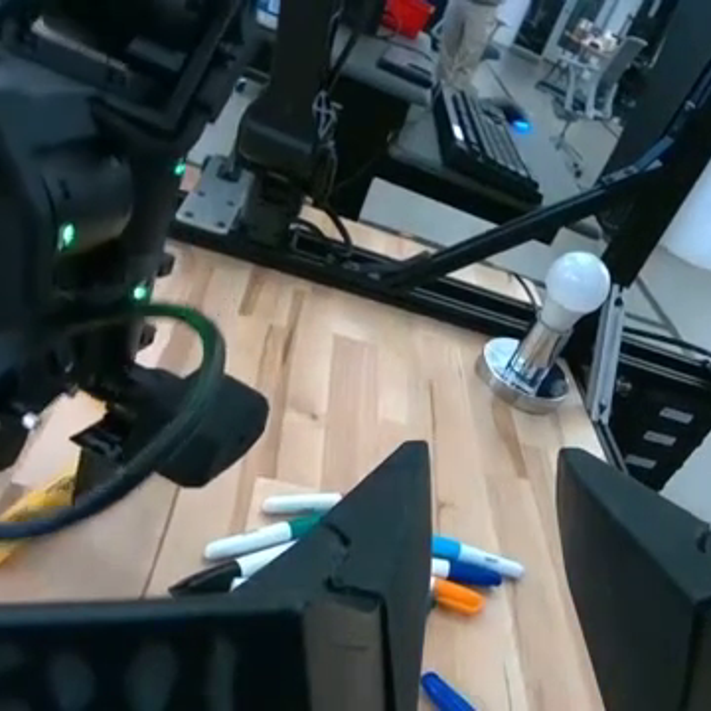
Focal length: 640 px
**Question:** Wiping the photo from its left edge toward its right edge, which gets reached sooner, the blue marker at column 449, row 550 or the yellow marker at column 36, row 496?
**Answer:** the yellow marker

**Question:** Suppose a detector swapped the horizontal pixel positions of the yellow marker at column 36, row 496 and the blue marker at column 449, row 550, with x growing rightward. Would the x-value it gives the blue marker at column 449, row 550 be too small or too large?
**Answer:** too small

